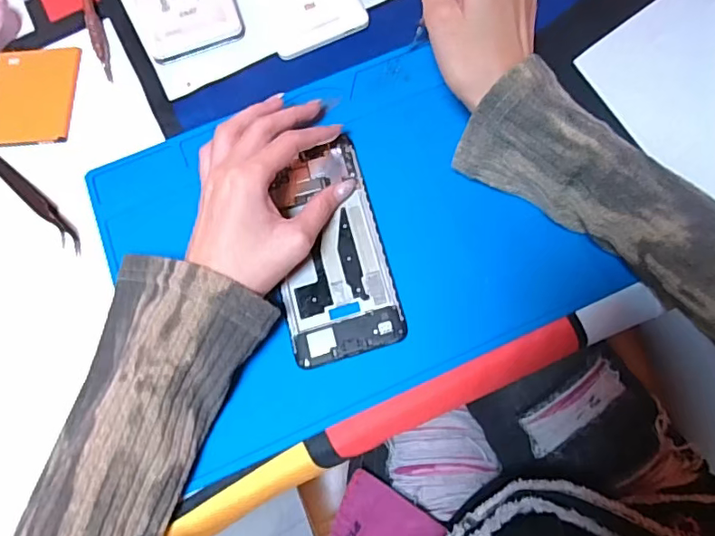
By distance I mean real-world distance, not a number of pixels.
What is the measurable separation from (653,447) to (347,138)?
0.358m

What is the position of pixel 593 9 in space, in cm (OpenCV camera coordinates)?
(18.5, -20.2, 39.2)

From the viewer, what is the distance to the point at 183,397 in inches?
12.50

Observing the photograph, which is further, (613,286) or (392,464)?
(392,464)

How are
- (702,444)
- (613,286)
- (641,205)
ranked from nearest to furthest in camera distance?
(641,205) < (613,286) < (702,444)

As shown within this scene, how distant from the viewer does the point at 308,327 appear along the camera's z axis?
34.9cm

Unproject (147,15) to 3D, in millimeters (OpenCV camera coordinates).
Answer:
(-160, -194, 420)

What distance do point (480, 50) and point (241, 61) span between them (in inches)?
7.81

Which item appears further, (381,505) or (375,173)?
(381,505)

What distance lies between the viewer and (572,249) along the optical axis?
0.341 metres

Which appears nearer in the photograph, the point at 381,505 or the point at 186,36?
the point at 186,36

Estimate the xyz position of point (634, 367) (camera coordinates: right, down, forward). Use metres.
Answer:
(0.330, 0.117, 0.618)

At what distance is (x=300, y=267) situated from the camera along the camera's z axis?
0.361m

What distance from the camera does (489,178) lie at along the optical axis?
0.345 meters

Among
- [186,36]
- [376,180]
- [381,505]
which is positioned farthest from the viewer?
[381,505]

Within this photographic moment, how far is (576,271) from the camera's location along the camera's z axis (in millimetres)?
338

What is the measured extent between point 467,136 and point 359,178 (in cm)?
8.1

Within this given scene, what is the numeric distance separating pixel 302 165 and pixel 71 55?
21.1cm

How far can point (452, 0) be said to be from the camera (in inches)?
11.96

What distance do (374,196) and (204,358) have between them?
0.484 ft

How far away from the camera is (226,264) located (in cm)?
31.9

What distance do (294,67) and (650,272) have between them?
0.291m

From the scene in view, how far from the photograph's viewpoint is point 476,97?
31.6 centimetres
